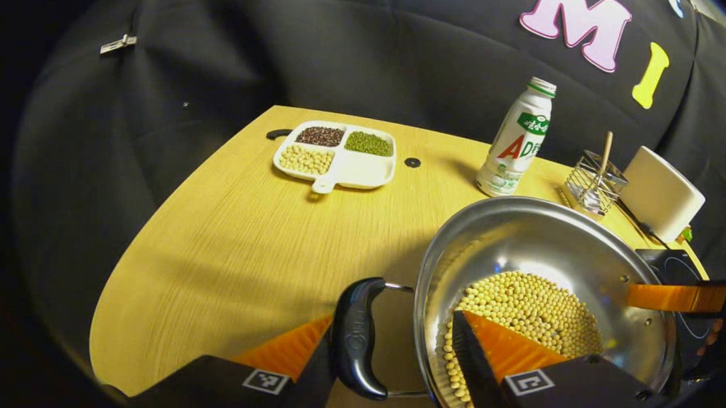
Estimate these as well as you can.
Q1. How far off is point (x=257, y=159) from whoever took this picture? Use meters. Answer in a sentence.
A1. The camera is separated from point (x=257, y=159) by 0.336 m.

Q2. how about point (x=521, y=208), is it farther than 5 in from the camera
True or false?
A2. True.

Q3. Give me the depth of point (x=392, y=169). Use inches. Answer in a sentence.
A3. Point (x=392, y=169) sits 13.3 in from the camera.

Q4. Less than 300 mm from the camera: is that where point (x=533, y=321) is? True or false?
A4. True.

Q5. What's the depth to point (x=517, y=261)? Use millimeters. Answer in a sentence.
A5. The estimated depth of point (x=517, y=261) from the camera is 233 mm.

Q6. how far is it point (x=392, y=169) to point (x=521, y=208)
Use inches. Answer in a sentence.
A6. The 3D distance between point (x=392, y=169) and point (x=521, y=208) comes to 6.9 in.

